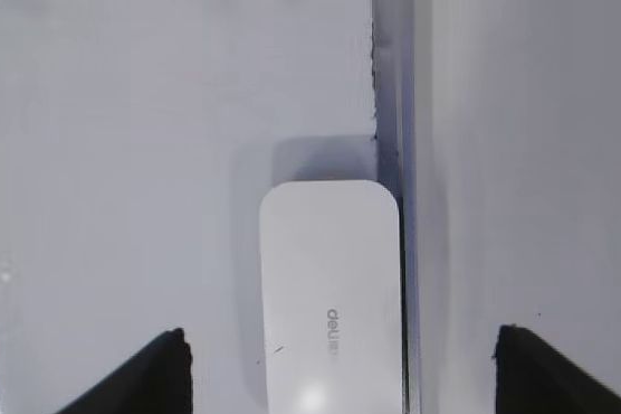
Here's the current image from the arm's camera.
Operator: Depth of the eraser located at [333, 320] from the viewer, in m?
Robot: 0.243 metres.
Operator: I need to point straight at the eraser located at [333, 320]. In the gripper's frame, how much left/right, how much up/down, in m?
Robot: 0.002 metres left, 0.057 metres down.
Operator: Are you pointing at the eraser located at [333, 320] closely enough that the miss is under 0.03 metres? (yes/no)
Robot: No.
